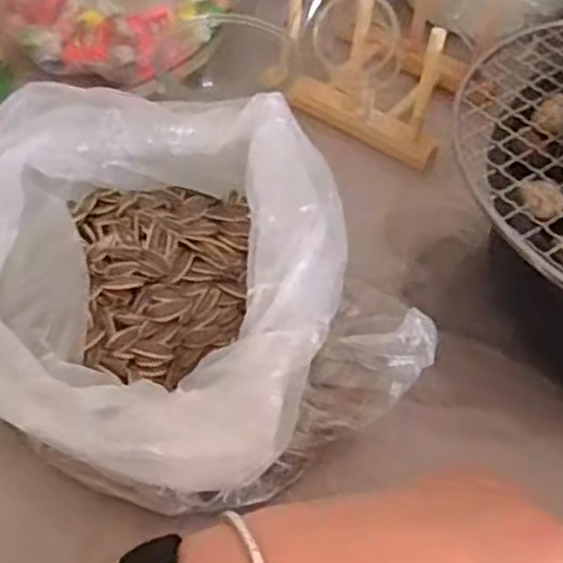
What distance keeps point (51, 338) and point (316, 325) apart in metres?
0.120

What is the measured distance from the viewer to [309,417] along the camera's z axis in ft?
1.258

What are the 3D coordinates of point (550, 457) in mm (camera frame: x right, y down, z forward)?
(145, 95, 421)

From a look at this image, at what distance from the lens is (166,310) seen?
0.409m

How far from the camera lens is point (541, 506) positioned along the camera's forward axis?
0.402 meters

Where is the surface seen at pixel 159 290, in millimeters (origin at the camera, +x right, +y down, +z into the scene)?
(-64, 5, 411)

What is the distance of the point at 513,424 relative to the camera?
0.435 metres

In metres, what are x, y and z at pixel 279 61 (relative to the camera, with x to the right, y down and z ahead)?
(-0.001, -0.157, 0.551)

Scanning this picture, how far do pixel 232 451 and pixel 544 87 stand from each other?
0.960 feet

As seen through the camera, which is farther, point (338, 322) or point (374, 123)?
point (374, 123)

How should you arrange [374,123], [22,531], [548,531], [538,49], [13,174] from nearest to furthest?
[548,531] → [22,531] → [13,174] → [538,49] → [374,123]

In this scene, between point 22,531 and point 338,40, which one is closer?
point 22,531

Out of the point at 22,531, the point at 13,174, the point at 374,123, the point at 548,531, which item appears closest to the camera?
the point at 548,531

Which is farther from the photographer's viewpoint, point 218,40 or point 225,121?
point 218,40

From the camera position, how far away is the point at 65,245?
386mm

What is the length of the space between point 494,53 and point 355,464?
26.6cm

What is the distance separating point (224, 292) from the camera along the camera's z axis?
41.6 centimetres

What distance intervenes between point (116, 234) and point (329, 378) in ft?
0.457

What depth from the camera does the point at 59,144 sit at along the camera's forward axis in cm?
40.5

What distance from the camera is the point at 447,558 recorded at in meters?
0.302

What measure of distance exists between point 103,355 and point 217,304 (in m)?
0.065

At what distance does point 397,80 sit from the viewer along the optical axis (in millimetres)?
566

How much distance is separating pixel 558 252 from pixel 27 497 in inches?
10.88
